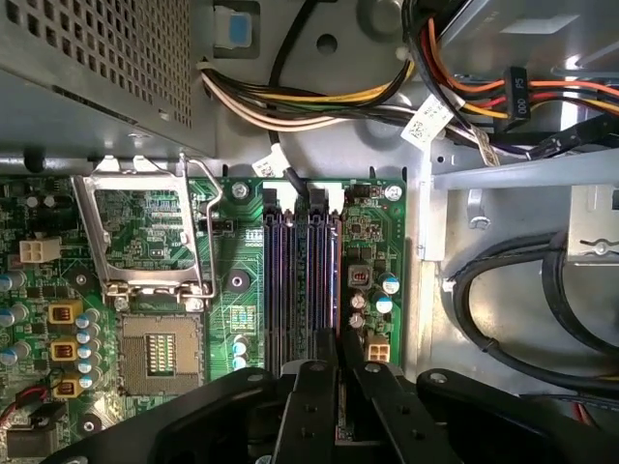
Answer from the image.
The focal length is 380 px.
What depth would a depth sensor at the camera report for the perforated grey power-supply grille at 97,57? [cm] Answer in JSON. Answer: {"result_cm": 7.8}
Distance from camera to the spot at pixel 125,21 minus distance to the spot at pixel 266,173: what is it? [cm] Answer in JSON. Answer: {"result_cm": -9.4}
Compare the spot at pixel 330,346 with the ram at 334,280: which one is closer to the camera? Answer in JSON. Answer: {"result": "spot at pixel 330,346"}
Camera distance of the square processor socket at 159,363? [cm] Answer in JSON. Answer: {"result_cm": 18.8}
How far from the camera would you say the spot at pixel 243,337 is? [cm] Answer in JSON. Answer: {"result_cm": 18.7}
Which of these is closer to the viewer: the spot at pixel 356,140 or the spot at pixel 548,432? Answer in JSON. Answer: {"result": "spot at pixel 548,432"}
